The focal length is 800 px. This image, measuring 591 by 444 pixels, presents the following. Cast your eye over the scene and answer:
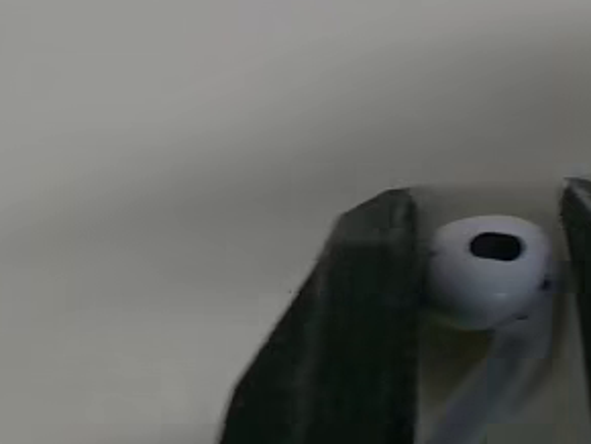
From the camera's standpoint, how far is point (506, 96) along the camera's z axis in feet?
0.34

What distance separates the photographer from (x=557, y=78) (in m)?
0.10

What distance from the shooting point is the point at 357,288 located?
0.07m

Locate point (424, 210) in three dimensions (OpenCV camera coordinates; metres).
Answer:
(0.017, -0.001, 0.102)

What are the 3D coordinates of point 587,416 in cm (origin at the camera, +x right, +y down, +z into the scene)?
(3.4, 2.3, 9.1)

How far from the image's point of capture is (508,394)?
0.304ft

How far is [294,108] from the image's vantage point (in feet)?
0.36

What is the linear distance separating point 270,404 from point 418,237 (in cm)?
3.4

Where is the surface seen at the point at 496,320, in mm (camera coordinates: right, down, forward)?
(23, 11, 89)

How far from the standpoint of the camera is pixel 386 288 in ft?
0.24

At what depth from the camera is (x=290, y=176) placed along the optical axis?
107 millimetres

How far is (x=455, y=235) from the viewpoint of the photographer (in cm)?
9.1

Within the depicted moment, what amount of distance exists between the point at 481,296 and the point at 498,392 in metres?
0.01

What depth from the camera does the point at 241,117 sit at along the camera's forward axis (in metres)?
0.11
